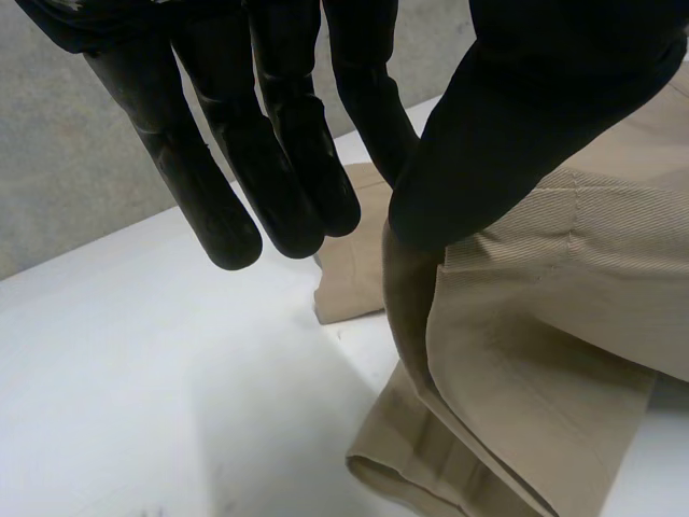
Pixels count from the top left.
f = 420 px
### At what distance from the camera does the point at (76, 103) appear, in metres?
0.608 meters.

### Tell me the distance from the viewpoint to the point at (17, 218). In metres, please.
0.624 meters.

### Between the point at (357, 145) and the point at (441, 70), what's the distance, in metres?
0.271 meters.

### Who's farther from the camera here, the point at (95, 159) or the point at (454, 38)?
The point at (454, 38).

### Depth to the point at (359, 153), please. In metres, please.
0.709 meters.

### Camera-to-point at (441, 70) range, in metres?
0.843 meters.

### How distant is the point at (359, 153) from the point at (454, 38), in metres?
0.346 meters.

